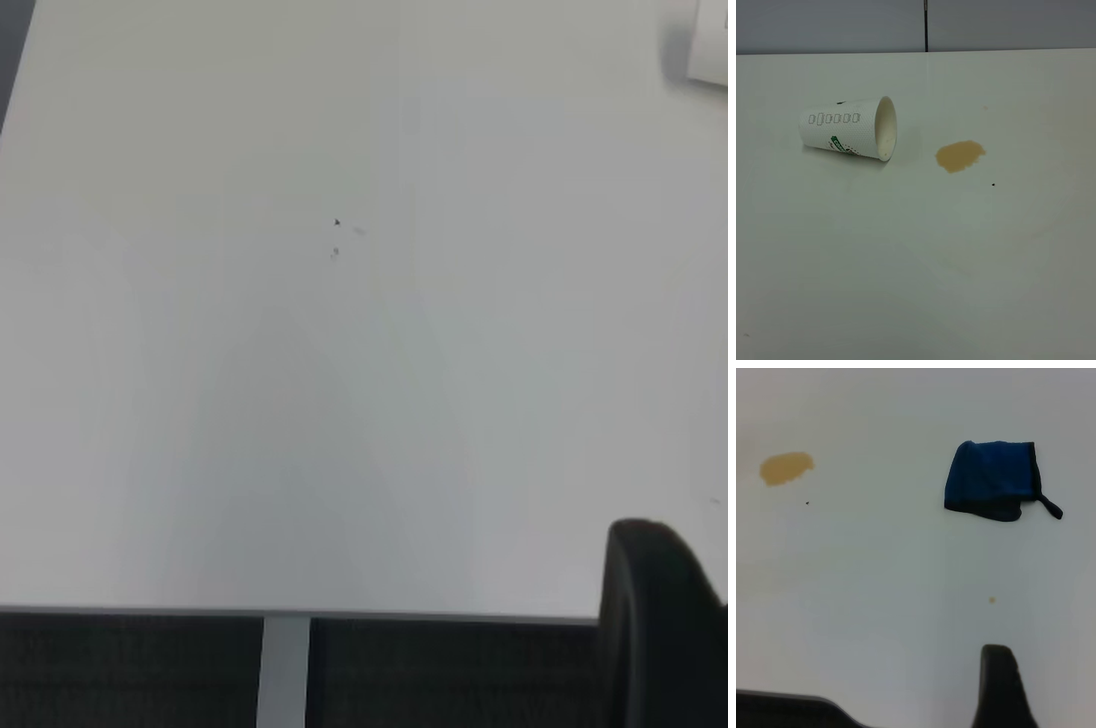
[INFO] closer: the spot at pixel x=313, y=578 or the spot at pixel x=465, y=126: spot at pixel x=313, y=578
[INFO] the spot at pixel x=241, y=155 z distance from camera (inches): 23.3
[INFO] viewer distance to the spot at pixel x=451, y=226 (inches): 22.2
